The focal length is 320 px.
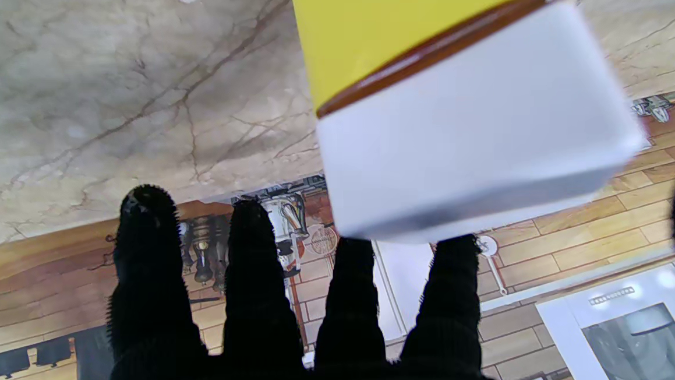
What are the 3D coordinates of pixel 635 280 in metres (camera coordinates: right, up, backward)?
(0.419, -0.128, -0.458)

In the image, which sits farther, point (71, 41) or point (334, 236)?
point (334, 236)

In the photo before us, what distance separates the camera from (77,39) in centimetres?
15.1

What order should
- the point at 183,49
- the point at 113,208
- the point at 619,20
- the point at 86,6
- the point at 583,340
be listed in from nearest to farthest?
the point at 86,6
the point at 183,49
the point at 619,20
the point at 113,208
the point at 583,340

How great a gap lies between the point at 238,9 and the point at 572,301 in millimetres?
535

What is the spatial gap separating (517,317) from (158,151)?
48.4 centimetres

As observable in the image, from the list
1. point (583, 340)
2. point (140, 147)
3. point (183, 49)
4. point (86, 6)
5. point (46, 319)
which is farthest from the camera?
point (46, 319)

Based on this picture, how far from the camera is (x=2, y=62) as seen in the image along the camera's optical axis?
15.0 cm

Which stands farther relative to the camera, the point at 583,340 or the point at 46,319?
the point at 46,319

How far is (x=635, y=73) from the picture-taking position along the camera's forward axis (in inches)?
14.66

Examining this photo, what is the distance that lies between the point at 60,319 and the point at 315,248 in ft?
1.364

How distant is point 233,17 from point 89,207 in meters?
0.259

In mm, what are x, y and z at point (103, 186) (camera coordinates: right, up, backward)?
(-212, 3, -277)

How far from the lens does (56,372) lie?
451 millimetres

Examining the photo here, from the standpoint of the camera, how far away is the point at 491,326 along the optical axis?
1.441ft

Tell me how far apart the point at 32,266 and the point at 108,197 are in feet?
1.199

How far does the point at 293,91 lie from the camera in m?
0.234

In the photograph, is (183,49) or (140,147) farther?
(140,147)

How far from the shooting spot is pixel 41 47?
0.491 feet

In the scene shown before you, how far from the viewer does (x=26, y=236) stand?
0.324 metres

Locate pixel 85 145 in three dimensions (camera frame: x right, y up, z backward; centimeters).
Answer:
(-18.3, 3.2, -22.2)

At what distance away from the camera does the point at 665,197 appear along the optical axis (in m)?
0.509

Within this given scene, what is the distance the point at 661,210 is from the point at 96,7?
0.715 metres
